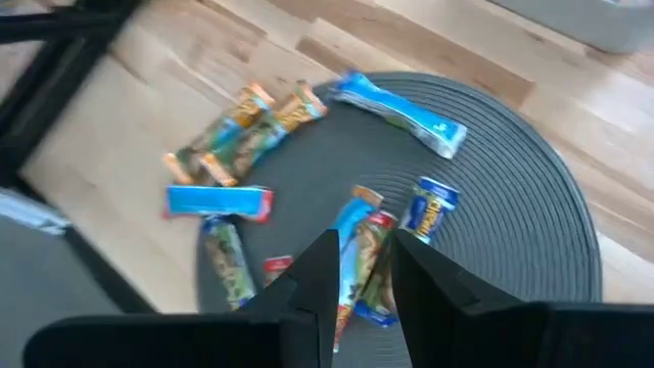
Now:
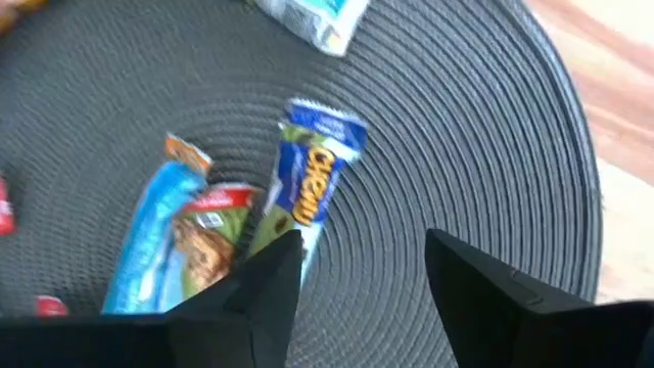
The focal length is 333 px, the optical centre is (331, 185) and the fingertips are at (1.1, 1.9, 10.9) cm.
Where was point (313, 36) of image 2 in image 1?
[437, 149]
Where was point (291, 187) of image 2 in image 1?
[416, 217]
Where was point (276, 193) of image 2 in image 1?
[407, 220]
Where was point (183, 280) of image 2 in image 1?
[358, 255]
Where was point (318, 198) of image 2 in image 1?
[431, 224]
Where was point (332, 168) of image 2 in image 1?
[440, 210]
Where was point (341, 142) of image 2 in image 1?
[444, 200]
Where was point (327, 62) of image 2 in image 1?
[442, 162]
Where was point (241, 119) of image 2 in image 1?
[394, 183]
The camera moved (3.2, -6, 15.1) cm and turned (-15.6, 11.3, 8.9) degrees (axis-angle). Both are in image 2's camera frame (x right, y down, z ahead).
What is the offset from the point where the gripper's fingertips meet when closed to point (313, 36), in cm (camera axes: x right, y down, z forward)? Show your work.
In image 1: (437, 149)
Lens distortion: small
With the camera's turn undone = (437, 149) rotated by (15.6, -11.3, -8.9) degrees = (359, 44)
Shift in x = 359 - 313 = 46 px
Pixels from centre = 359 - 331 = 28 px
Depth = (focal length * move right - pixels from centre * move ahead) / shift = (333 * 3.2 - 28 * 15.1) / 46 = (1065.6 - 422.8) / 46 = 642.8 / 46 = 14.0 cm
Right of the camera = (x - centre x) * depth / focal length = (313 - 331) * 14.0 / 333 = -0.8 cm
Down from the camera = (y - centre y) * depth / focal length = (36 - 185) * 14.0 / 333 = -6.3 cm
Offset = (right, down, depth) - fingertips = (-0.8, -6.3, 14.0) - (1.1, 1.9, 10.9) = (-1.9, -8.2, 3.1) cm
If I closed now, would that point be between the fingertips? no
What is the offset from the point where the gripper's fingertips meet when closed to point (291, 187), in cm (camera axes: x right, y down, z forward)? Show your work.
In image 1: (416, 217)
Lens distortion: small
With the camera's turn undone = (416, 217) rotated by (15.6, -11.3, -8.9) degrees = (346, 118)
Shift in y = 118 - 187 = -69 px
Pixels from centre = 118 - 185 = -67 px
Depth = (focal length * move down - pixels from centre * move ahead) / shift = (333 * (-6) - (-67) * 15.1) / (-69) = (-1998 - (-1011.7)) / (-69) = -986.3 / (-69) = 14.3 cm
Right of the camera = (x - centre x) * depth / focal length = (291 - 331) * 14.3 / 333 = -1.7 cm
Down from the camera = (y - centre y) * depth / focal length = (187 - 185) * 14.3 / 333 = 0.1 cm
Offset = (right, down, depth) - fingertips = (-1.7, 0.1, 14.3) - (1.1, 1.9, 10.9) = (-2.8, -1.8, 3.4) cm
If I closed now, would that point be between the fingertips? no
